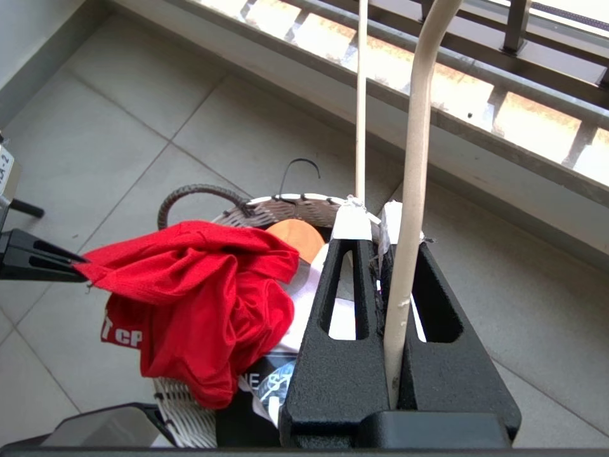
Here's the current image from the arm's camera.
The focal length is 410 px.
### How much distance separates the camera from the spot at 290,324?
46.5 cm

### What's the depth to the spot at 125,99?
124.6 cm

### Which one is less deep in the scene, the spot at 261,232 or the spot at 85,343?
The spot at 261,232

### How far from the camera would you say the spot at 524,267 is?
72.9 cm

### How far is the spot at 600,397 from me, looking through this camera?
62.4 cm

